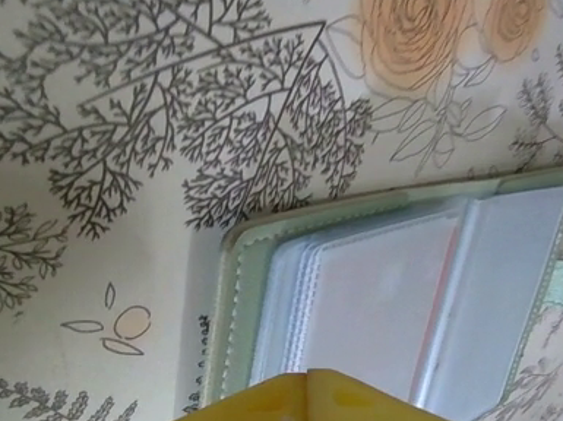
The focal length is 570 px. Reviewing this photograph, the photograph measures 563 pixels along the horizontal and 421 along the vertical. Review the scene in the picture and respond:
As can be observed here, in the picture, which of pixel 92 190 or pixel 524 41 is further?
pixel 524 41

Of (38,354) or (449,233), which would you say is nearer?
(38,354)

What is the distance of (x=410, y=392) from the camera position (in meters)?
0.174

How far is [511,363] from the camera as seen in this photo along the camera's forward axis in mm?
227

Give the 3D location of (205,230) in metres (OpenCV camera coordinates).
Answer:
(-0.015, 0.004, 0.111)

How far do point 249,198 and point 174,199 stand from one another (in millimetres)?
17

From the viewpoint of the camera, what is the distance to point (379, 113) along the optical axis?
13.0cm

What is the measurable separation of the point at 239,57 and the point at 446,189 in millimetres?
79

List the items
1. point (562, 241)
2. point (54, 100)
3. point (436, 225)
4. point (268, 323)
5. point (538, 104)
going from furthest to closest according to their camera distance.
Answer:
point (562, 241) > point (538, 104) > point (436, 225) > point (268, 323) > point (54, 100)

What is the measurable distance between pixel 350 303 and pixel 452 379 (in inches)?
3.23

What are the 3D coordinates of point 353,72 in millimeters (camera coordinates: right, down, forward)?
(15, -29, 120)

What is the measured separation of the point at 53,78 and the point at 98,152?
0.014 m

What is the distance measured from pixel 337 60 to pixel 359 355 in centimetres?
7.4

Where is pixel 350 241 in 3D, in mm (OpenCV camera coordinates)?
(15, 7, 124)

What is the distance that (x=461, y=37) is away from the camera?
0.139 meters

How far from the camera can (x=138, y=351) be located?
112 millimetres

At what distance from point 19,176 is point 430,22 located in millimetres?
94

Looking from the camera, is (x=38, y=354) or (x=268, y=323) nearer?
(x=38, y=354)

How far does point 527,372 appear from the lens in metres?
0.265

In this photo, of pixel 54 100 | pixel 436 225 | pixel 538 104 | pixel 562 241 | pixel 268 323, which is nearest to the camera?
pixel 54 100

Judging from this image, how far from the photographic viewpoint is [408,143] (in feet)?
0.465

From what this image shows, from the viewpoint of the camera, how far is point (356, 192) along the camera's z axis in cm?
13.6

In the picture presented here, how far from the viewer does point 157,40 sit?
90 mm
